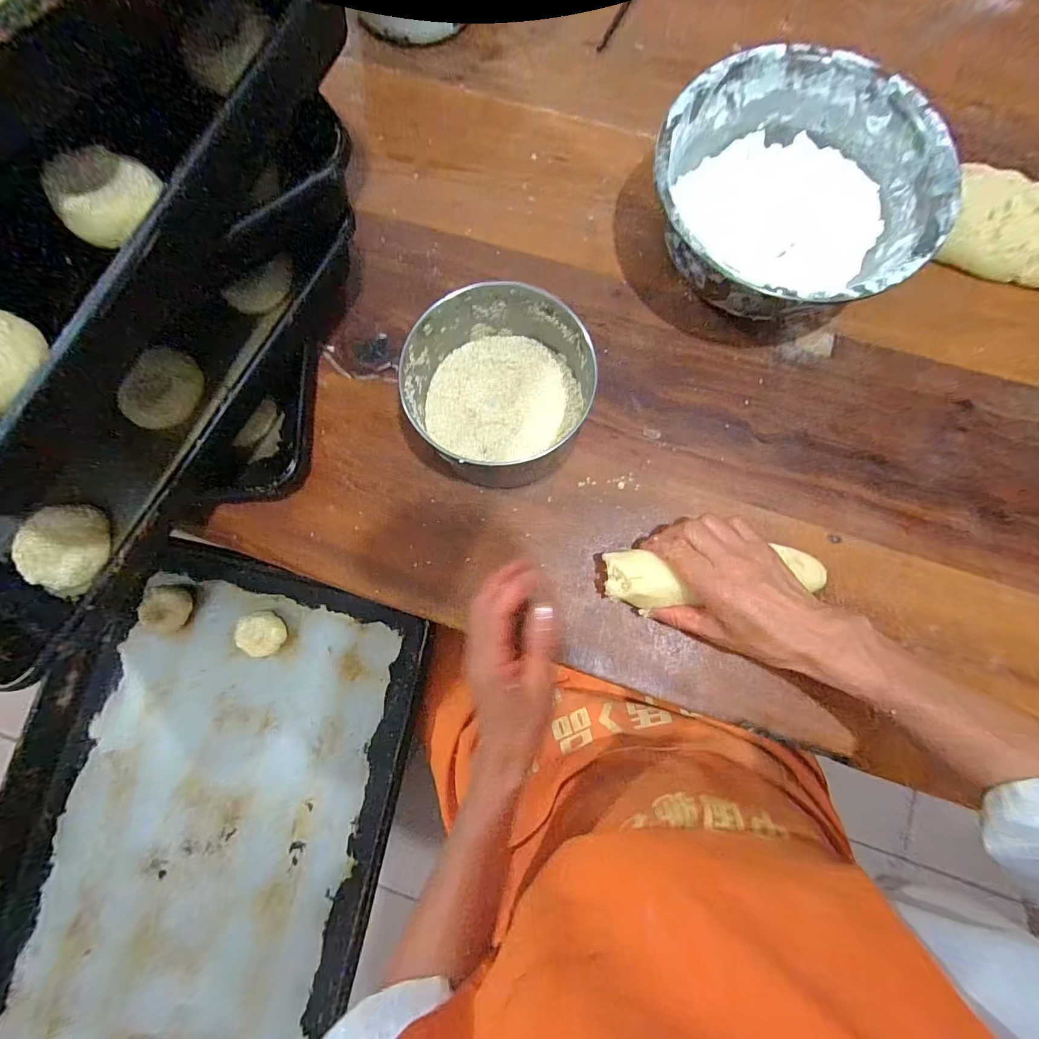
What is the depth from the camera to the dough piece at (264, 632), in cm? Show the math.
Edges: (233, 634), (288, 634)
True size across the view ≈ 6.4 cm
Size in pixels = 288 − 233 = 55 px
Focal length ≈ 440 px
Depth = focal length × true size / size in pixels = 440 × 6.4 / 55 = 51.2 cm
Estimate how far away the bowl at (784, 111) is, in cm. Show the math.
Edges: (654, 181), (962, 181)
True size across the view ≈ 26.2 cm
Size in pixels = 962 − 654 = 308 px
Depth = focal length × true size / size in pixels = 440 × 26.2 / 308 = 37.4 cm
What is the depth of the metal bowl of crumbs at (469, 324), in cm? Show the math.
Edges: (497, 281), (497, 487)
True size across the view ≈ 16.5 cm
Size in pixels = 487 − 281 = 206 px
Depth = focal length × true size / size in pixels = 440 × 16.5 / 206 = 35.2 cm
